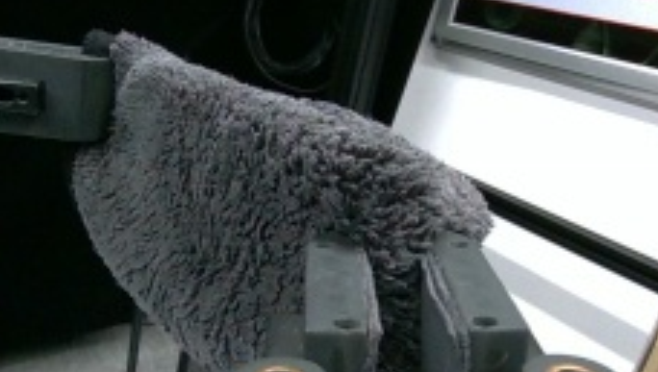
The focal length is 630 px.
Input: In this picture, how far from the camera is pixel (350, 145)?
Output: Pixel (350, 145) is at a depth of 110 mm.
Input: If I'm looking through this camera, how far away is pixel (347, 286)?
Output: From the lens, pixel (347, 286) is about 90 mm away.
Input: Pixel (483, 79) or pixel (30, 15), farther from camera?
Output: Looking at pixel (483, 79) and pixel (30, 15), the one further back is pixel (483, 79).
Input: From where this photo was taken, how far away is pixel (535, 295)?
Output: Pixel (535, 295) appears at a camera distance of 1422 mm.
